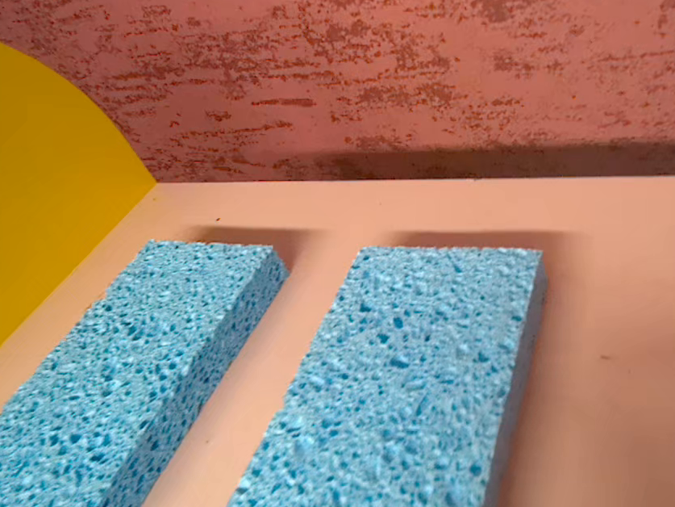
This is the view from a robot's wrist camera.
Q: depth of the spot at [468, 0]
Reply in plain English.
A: The z-distance from the camera to the spot at [468, 0] is 331 mm.
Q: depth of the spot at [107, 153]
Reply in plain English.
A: The z-distance from the camera to the spot at [107, 153] is 347 mm.
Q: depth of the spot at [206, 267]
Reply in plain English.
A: The z-distance from the camera to the spot at [206, 267] is 253 mm.
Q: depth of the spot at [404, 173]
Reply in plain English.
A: The z-distance from the camera to the spot at [404, 173] is 460 mm.
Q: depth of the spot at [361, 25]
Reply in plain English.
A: The z-distance from the camera to the spot at [361, 25] is 384 mm.
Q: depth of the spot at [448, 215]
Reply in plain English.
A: The z-distance from the camera to the spot at [448, 215] is 238 mm.
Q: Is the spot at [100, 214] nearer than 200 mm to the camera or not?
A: no
